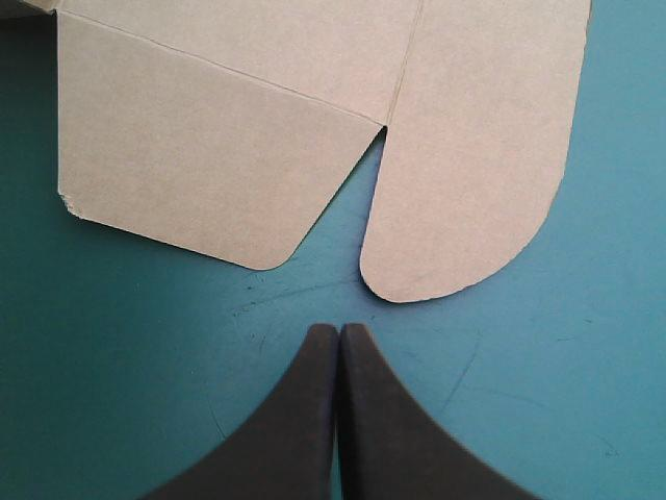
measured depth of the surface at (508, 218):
10.5 inches
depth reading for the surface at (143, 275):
10.4 inches
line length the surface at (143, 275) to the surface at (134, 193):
1.7 inches
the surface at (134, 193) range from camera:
10.1 inches
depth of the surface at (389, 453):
2.8 inches
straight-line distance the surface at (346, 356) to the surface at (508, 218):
7.5 inches
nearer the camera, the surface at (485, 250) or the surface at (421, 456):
the surface at (421, 456)
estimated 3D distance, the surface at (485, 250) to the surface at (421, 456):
8.1 inches
